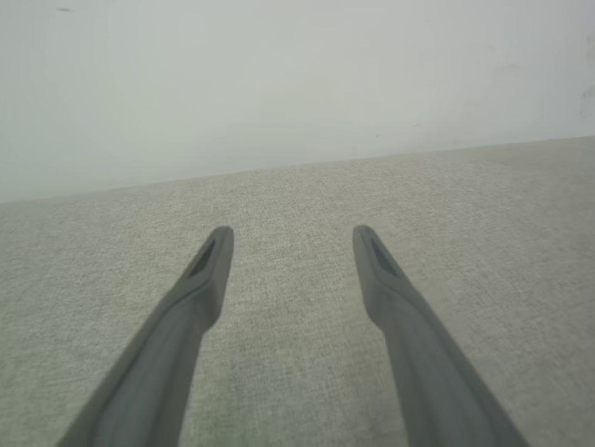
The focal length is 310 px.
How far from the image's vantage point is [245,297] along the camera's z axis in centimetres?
17.6

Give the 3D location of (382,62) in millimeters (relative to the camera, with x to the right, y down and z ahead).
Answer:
(130, -244, 442)

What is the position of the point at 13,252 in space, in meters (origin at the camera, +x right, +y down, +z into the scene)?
(-0.213, 0.022, 0.224)

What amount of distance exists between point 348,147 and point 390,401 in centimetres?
43.3

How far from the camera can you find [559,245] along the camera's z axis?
0.199 m

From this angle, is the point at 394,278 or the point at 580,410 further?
the point at 580,410

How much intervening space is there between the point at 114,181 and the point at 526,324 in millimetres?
509

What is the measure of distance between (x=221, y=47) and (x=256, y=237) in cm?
30.4

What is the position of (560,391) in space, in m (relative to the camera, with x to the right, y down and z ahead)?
(0.115, 0.074, 0.125)

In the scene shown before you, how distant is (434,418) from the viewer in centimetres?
5.3

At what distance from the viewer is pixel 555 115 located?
560mm

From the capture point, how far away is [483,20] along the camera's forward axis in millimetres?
436

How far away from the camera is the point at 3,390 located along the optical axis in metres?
0.135

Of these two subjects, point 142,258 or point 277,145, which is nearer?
point 142,258

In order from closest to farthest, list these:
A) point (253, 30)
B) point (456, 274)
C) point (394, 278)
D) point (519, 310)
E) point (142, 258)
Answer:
point (394, 278)
point (519, 310)
point (456, 274)
point (142, 258)
point (253, 30)

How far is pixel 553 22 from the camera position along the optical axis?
17.96 inches

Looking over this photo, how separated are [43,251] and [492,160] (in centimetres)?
42.6

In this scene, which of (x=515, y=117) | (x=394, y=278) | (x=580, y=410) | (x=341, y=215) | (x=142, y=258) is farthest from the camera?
(x=515, y=117)

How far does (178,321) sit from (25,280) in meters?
0.193

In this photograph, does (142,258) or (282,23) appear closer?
(142,258)

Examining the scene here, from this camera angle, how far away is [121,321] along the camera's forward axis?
165 mm

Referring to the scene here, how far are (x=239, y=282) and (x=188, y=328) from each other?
11.0cm

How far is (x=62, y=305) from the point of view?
0.177 meters
